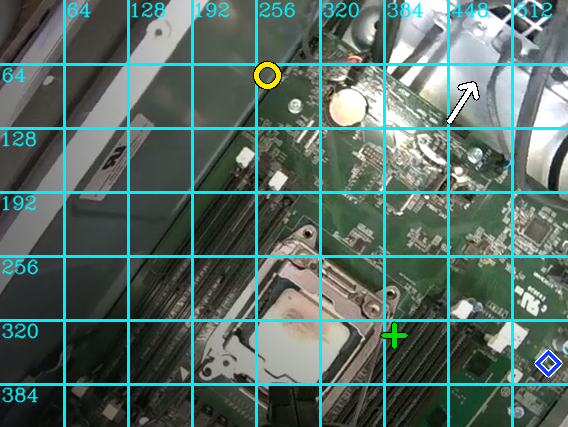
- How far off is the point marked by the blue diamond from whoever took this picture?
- 9.5 inches
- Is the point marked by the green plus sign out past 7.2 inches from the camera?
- Yes
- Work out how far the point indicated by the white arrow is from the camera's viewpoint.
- 10.2 inches
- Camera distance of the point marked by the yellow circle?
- 9.0 inches
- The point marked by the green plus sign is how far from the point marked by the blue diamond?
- 3.4 inches
